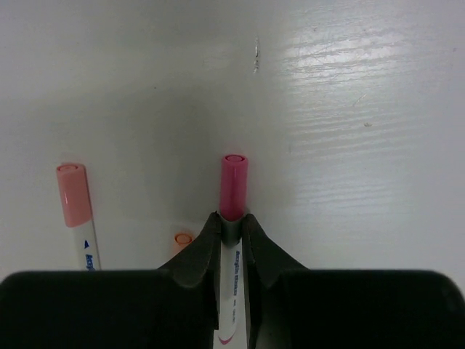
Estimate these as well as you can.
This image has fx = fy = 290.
the pink pen at (x=235, y=165) camera range = 13 cm
the orange cap at (x=73, y=188) depth = 14 cm
length (the orange cap at (x=73, y=188)) = 3 cm
